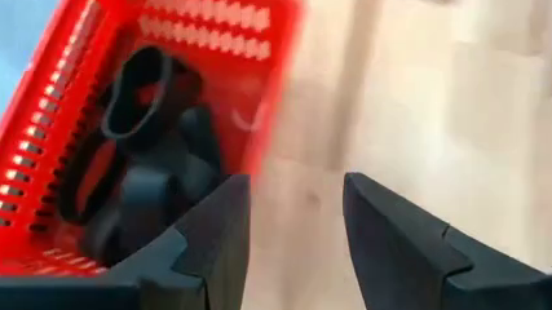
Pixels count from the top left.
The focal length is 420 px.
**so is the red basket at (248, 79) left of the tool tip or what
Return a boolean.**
true

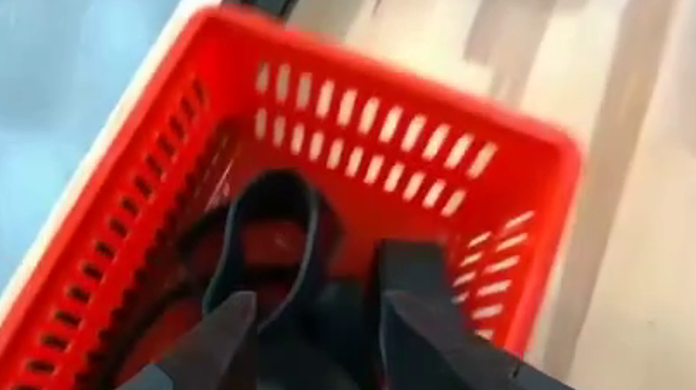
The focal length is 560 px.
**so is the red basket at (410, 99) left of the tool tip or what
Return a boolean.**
false

